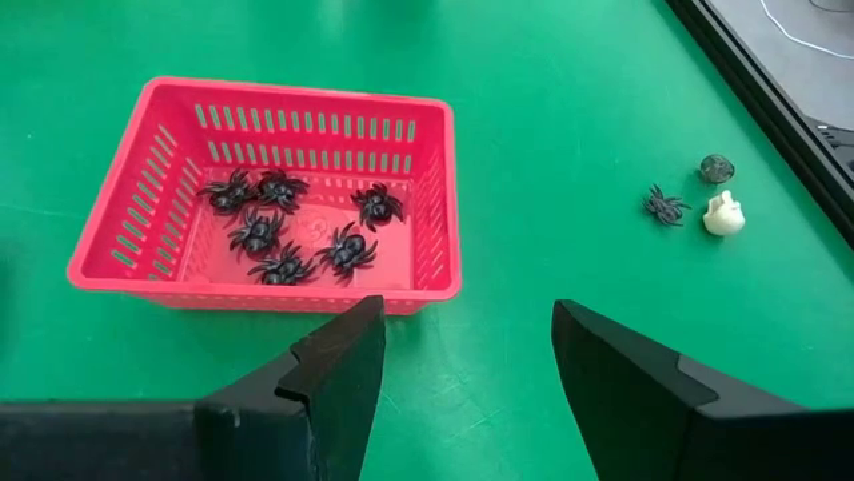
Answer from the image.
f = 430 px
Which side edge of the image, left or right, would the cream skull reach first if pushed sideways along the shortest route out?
right

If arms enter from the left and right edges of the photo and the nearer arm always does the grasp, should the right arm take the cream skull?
yes

